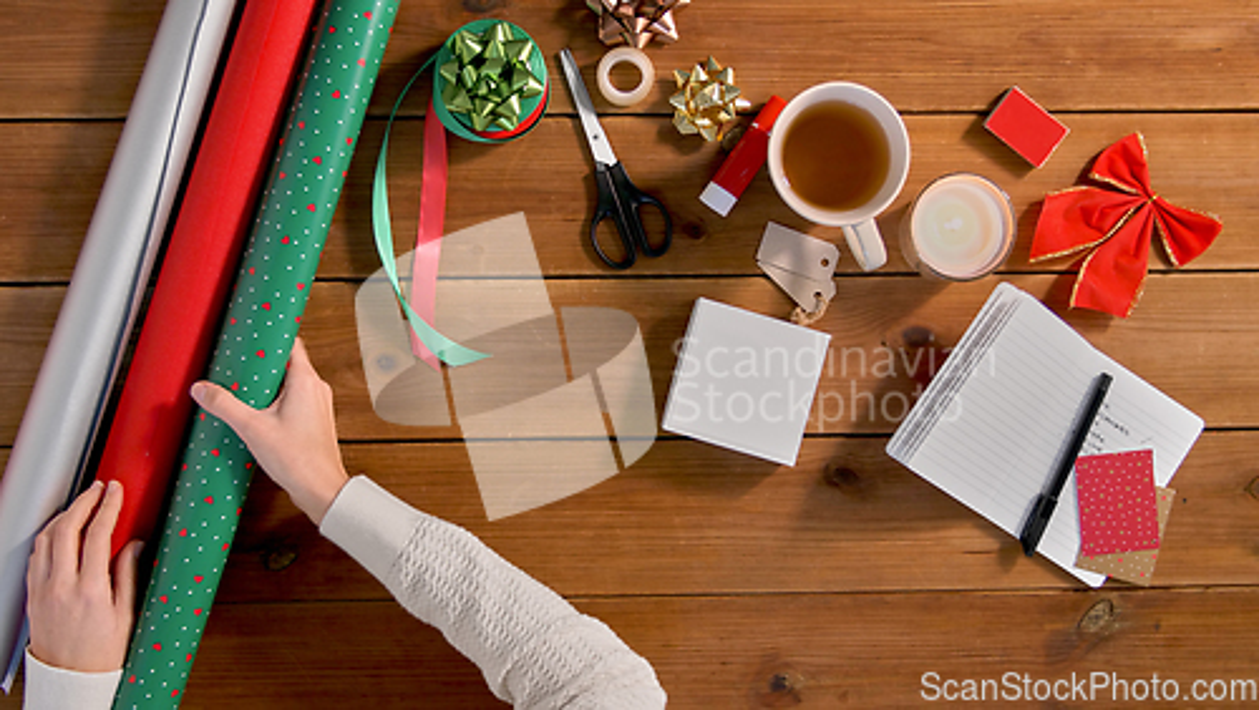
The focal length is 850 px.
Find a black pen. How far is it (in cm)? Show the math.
Location: (1063, 469)
Endpoints: (1023, 552), (1106, 373)
Size in the image = sqrt((1106 - 1023)**2 + (552 - 373)**2) = 197 px
Physical size ~ 13.7 cm
Depth = focal length * physical size / size in the image = 850 * 13.7 / 197 = 59.1 cm
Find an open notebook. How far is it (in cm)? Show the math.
Location: (1031, 419)
Endpoints: (910, 414), (1199, 431)
Size in the image = sqrt((1199 - 910)**2 + (431 - 414)**2) = 289 px
Physical size ~ 20.2 cm
Depth = focal length * physical size / size in the image = 850 * 20.2 / 289 = 59.4 cm
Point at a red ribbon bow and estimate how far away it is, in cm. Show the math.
Location: (1119, 230)
Endpoints: (1033, 260), (1169, 202)
Size in the image = sqrt((1169 - 1033)**2 + (260 - 202)**2) = 148 px
Physical size ~ 10.3 cm
Depth = focal length * physical size / size in the image = 850 * 10.3 / 148 = 59.2 cm
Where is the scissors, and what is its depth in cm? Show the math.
Location: (613, 185)
Endpoints: (562, 51), (648, 255)
Size in the image = sqrt((648 - 562)**2 + (255 - 51)**2) = 221 px
Physical size ~ 15.1 cm
Depth = focal length * physical size / size in the image = 850 * 15.1 / 221 = 58.1 cm
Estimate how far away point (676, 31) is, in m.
0.577
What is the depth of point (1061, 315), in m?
0.602
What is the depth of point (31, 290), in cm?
57.6
